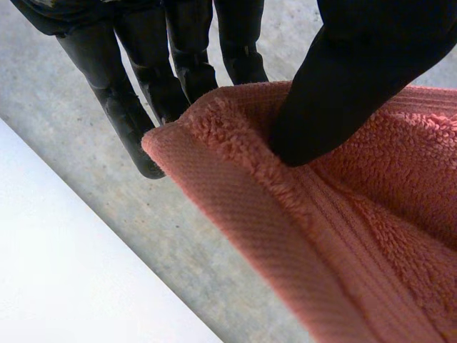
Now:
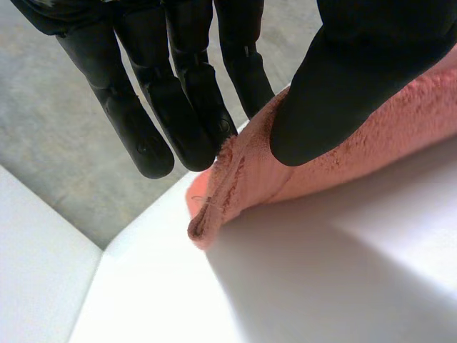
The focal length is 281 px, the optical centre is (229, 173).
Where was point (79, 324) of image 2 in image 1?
out of view
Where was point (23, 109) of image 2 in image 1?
[220, 277]
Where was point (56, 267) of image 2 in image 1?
out of view
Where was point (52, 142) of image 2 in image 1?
[241, 302]
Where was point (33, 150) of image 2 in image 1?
[227, 309]
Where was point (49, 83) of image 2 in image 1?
[238, 255]
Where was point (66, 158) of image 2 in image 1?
[252, 315]
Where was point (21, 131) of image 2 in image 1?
[219, 295]
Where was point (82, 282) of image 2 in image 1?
out of view
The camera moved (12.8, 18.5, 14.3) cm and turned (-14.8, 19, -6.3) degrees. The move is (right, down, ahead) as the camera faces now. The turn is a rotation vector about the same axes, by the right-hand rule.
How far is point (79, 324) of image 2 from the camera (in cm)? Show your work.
Match in image 1: out of view, so can't triangulate
Estimated depth ≈ 39.2 cm
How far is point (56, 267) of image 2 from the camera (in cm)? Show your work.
Match in image 1: out of view, so can't triangulate
Estimated depth ≈ 45.5 cm
